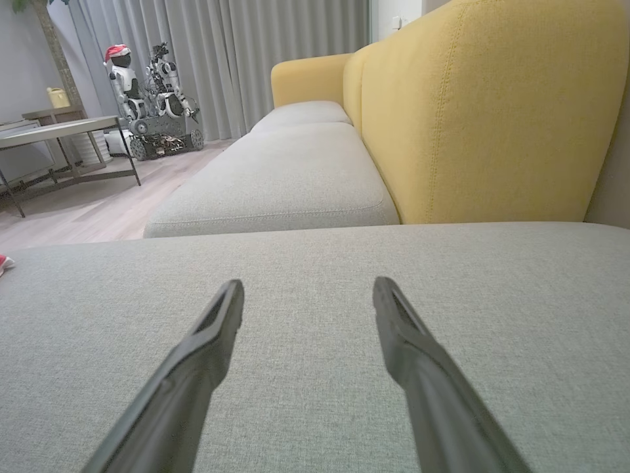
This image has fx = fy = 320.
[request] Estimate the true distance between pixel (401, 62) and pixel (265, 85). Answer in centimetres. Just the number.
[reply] 319.7
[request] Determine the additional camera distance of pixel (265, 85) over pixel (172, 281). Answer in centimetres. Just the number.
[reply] 319.4
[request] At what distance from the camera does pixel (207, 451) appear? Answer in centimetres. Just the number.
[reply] 18.8
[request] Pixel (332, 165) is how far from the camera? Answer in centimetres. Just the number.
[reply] 83.4
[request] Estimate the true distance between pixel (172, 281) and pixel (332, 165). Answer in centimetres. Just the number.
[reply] 56.4
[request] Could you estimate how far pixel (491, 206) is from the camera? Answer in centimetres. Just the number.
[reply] 57.3
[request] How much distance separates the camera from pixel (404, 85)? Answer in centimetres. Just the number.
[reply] 67.5
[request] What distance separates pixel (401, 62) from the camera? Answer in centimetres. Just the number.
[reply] 70.1
